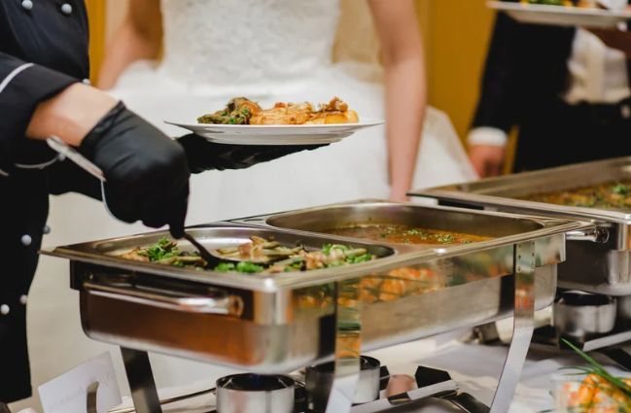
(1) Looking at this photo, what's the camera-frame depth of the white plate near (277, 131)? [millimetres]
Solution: around 1848 mm
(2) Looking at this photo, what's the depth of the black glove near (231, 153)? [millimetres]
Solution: around 1981 mm
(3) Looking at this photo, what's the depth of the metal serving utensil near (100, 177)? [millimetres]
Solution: around 1663 mm
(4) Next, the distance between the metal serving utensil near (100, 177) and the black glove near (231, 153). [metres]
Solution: around 0.344 m
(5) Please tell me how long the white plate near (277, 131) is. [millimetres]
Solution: around 265 mm
